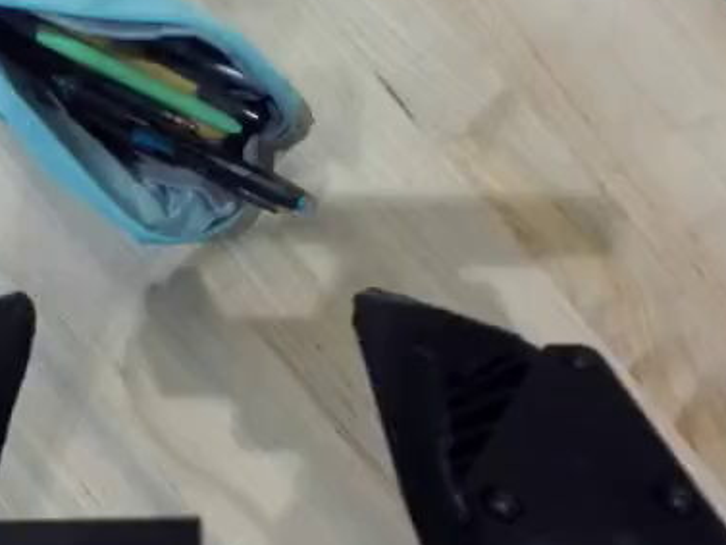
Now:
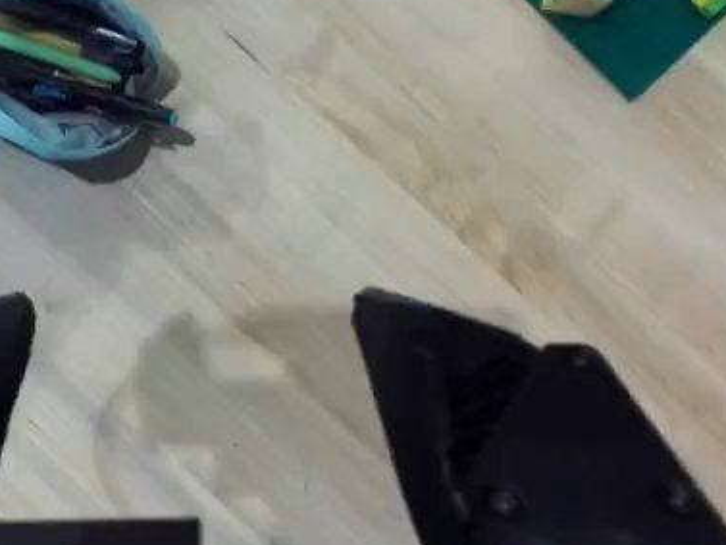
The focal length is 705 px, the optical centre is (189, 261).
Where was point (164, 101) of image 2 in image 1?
[290, 156]
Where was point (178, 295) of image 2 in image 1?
[271, 384]
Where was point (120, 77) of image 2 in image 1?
[240, 130]
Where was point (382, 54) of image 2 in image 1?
[576, 129]
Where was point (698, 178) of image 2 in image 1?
out of view
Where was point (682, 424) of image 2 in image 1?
out of view
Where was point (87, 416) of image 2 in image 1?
[151, 499]
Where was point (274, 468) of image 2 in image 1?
out of view
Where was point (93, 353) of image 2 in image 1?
[166, 432]
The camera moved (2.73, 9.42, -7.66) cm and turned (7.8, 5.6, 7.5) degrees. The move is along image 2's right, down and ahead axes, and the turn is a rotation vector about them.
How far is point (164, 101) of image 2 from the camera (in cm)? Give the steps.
In image 1: (290, 156)
Lens distortion: small
With the camera's turn undone = (290, 156) rotated by (-7.8, -5.6, -7.5) degrees = (212, 245)
Parallax in y = 245 − 101 = 144 px
Pixels from centre = 245 − 261 = -16 px
Depth = (focal length × move down − pixels from centre × move ahead) / parallax = (705 × 9.42 − (-16) × (-7.66)) / 144 = (6641.1 − 122.56) / 144 = 6518.54 / 144 = 45.3 cm
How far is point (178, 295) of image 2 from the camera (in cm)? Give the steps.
In image 1: (271, 384)
Lens distortion: small
With the camera's turn undone = (271, 384) rotated by (-7.8, -5.6, -7.5) degrees = (225, 477)
Parallax in y = 477 − 295 = 182 px
Pixels from centre = 477 − 261 = 216 px
Depth = (focal length × move down − pixels from centre × move ahead) / parallax = (705 × 9.42 − 216 × (-7.66)) / 182 = (6641.1 − (-1654.56)) / 182 = 8295.66 / 182 = 45.6 cm
